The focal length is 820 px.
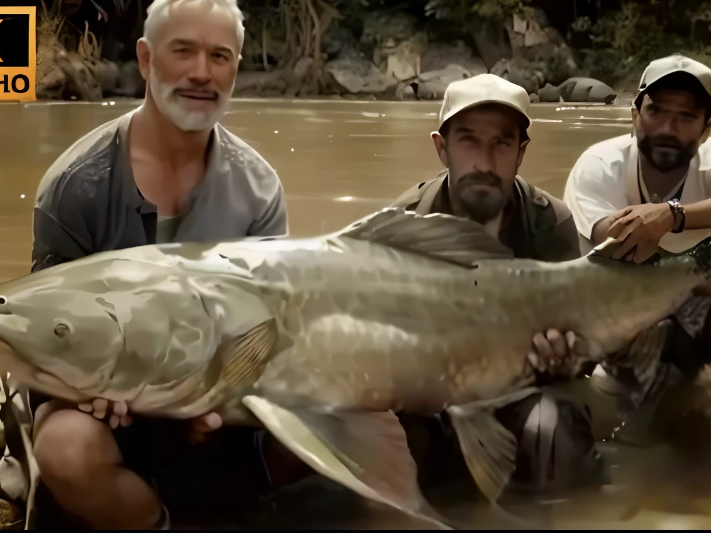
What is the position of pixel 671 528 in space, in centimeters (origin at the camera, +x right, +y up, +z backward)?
(69, -57, -182)

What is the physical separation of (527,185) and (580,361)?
0.42 m

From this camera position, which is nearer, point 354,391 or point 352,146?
point 354,391

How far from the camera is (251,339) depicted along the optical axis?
162cm

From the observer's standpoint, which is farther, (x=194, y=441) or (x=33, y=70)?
(x=33, y=70)

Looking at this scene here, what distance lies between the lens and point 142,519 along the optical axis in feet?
5.53

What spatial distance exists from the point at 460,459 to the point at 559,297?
0.43m

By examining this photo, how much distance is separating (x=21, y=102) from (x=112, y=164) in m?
0.43

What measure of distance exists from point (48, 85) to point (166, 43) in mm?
462

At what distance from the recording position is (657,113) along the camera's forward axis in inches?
77.8

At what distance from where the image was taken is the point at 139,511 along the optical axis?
5.50ft

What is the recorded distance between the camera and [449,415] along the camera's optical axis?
1.82m

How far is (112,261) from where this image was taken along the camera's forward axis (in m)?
1.59

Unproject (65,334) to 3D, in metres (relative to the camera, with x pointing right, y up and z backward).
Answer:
(-0.54, -0.13, -1.49)

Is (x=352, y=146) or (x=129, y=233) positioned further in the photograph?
(x=352, y=146)

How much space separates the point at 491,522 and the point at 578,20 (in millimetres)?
1266

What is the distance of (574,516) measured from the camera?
1855 millimetres

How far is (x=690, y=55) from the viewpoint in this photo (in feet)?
6.72

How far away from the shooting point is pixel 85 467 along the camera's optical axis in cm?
157

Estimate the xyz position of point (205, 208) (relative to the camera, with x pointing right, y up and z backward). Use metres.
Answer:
(-0.33, 0.13, -1.78)

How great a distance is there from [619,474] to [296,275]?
36.4 inches
